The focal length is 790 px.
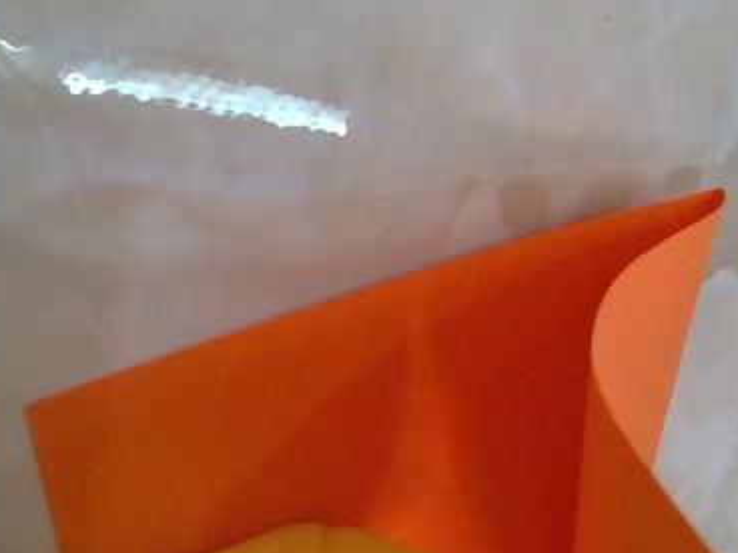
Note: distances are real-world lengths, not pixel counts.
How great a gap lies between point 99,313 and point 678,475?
0.126 meters

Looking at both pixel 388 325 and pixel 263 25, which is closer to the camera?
pixel 263 25

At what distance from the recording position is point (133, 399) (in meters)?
0.071

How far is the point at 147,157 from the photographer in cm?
6.5

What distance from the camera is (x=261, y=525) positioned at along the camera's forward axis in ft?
0.282

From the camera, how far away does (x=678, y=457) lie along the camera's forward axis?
0.499 ft

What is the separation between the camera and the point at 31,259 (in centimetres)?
6.2

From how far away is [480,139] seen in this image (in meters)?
0.090

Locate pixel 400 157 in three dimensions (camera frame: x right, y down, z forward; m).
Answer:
(0.003, -0.013, 0.083)

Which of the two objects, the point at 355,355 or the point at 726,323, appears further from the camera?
the point at 726,323

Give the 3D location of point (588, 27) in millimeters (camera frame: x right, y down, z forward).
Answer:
(26, -30, 96)

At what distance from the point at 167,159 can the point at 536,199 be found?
0.051 m

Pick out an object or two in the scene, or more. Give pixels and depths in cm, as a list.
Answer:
- paper (347, 413): 8.9 cm

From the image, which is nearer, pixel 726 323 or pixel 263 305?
pixel 263 305

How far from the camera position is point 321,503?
0.091m

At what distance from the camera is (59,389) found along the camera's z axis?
0.067 m

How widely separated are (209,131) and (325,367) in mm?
30

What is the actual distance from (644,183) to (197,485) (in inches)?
2.96
